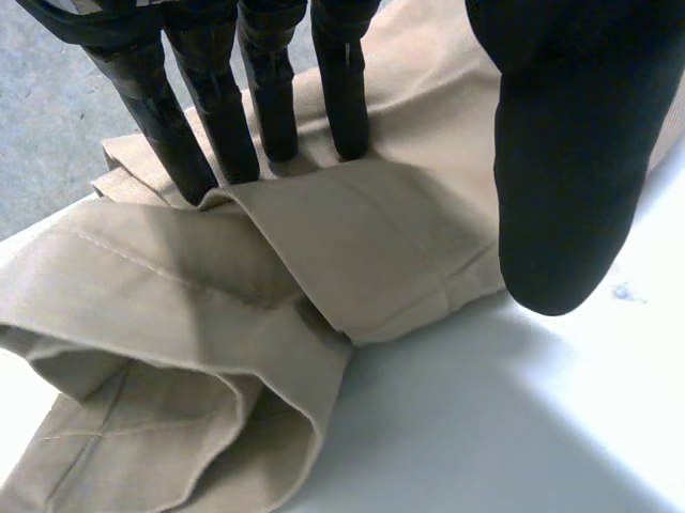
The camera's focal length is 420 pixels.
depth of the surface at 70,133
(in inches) Roughly 24.1 inches.
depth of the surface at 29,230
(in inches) Roughly 24.0 inches.
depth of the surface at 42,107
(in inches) Roughly 23.2 inches.
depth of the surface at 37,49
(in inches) Roughly 22.2 inches.
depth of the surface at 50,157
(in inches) Roughly 24.1 inches.
